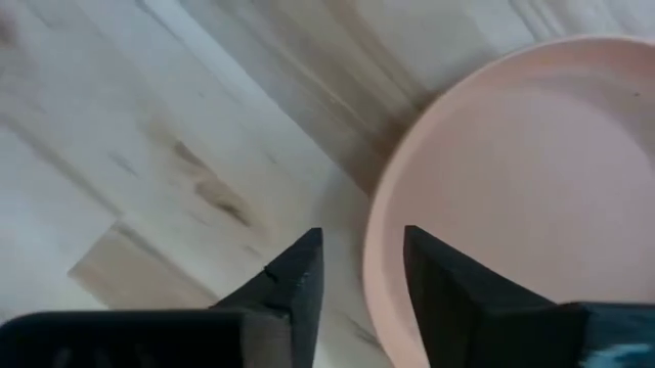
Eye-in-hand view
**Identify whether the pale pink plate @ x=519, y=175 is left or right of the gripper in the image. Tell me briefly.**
Pretty sure it's right.

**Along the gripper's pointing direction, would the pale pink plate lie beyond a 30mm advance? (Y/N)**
Y.

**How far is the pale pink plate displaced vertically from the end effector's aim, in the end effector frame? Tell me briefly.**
Move 3mm up.

